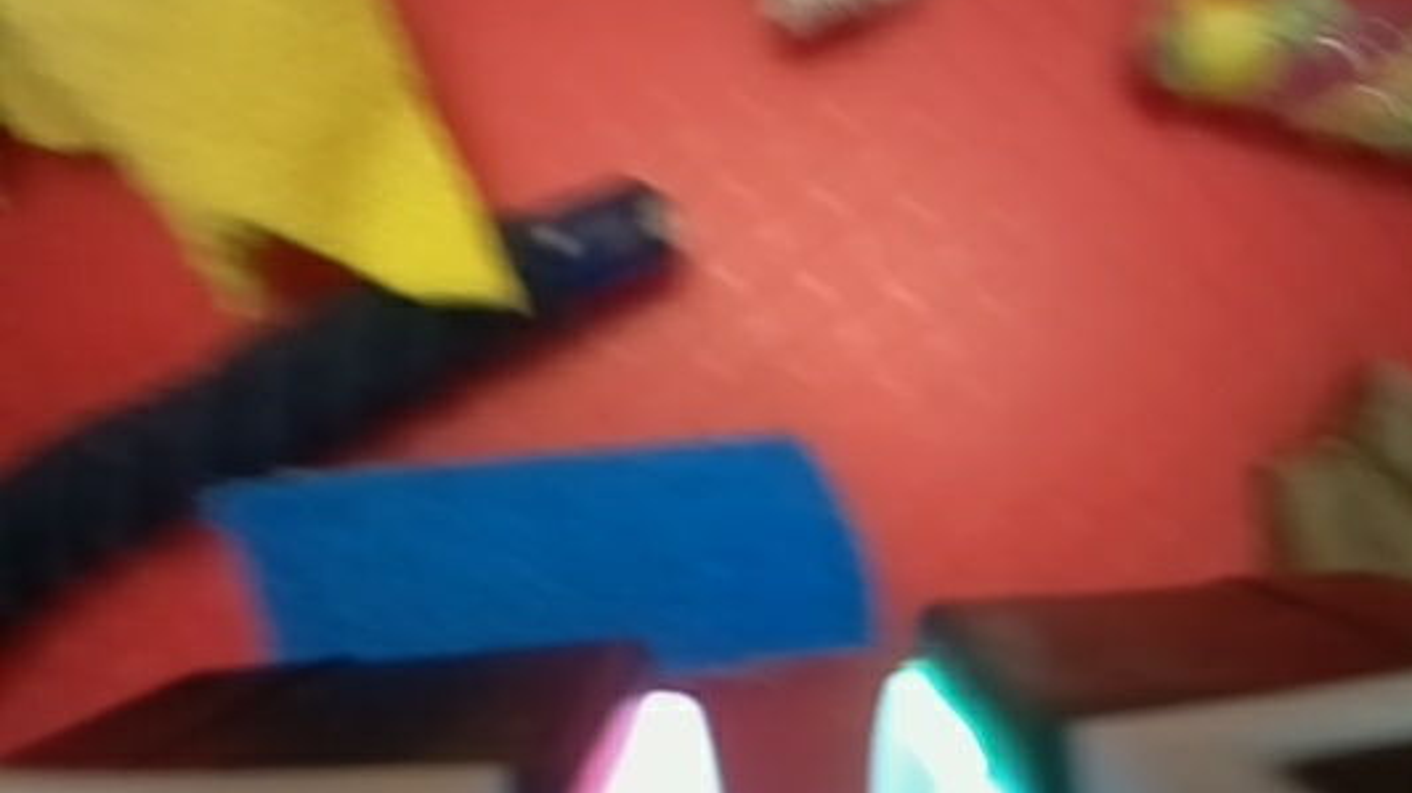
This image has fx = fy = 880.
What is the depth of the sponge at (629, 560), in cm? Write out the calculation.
Physical size ≈ 7.1 cm
Edges: (256, 588), (860, 544)
Apparent size = √((860 - 256)² + (588 - 544)²) = 606 px
Distance = focal length · physical size / apparent size = 880 · 7.1 / 606 = 10.3 cm
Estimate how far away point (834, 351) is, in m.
0.117
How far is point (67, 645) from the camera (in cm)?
10.9
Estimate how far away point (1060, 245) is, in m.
0.118
